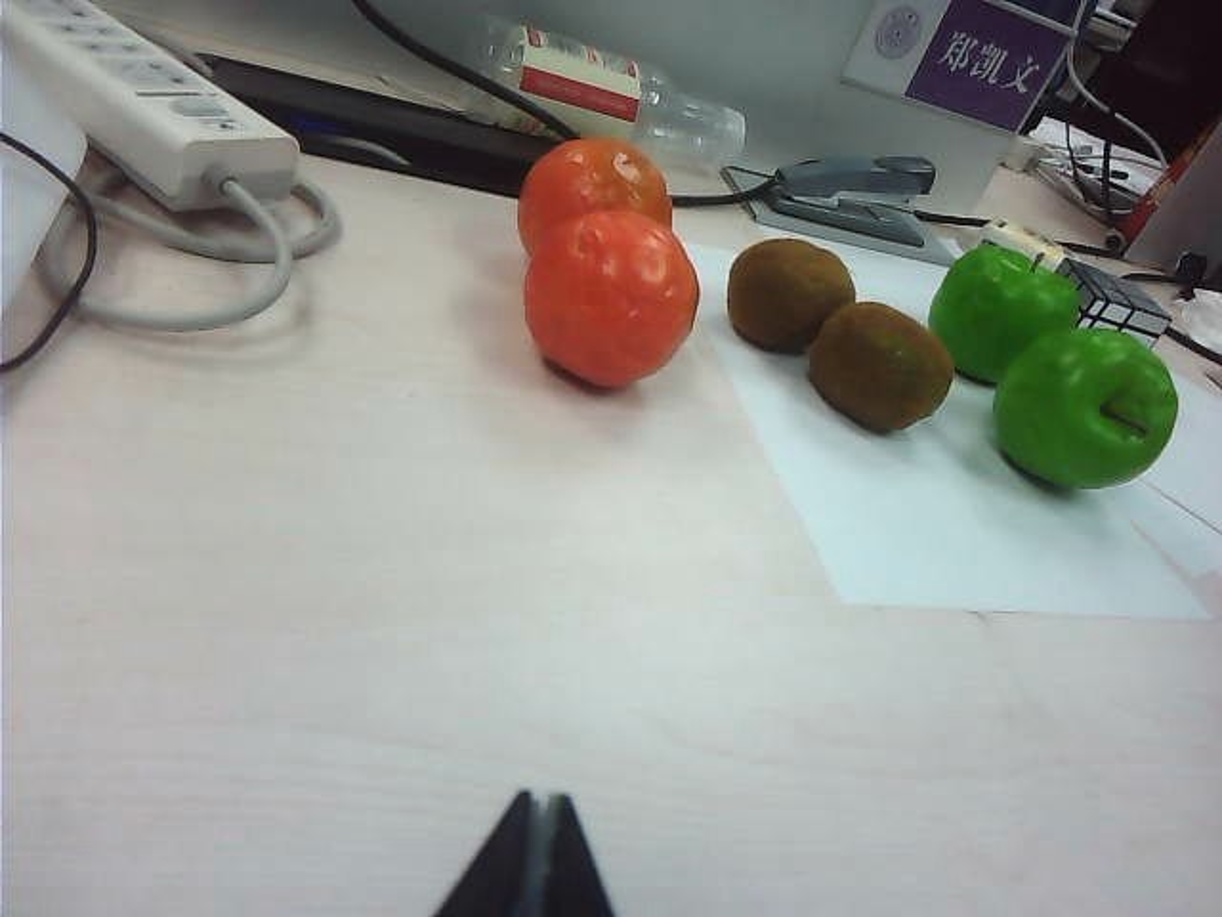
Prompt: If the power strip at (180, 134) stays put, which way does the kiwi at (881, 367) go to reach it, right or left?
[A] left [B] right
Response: A

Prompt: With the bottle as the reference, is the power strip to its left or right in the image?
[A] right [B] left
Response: B

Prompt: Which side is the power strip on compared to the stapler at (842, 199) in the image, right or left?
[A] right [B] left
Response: B

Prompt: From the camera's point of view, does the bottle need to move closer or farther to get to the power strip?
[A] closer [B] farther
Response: A

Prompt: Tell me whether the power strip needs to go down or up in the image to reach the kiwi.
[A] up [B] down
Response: B

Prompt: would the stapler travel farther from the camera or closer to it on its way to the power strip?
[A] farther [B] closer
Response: B

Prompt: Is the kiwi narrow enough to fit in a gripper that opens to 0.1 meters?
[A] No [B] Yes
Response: B

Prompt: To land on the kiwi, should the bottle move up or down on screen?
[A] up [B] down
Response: B

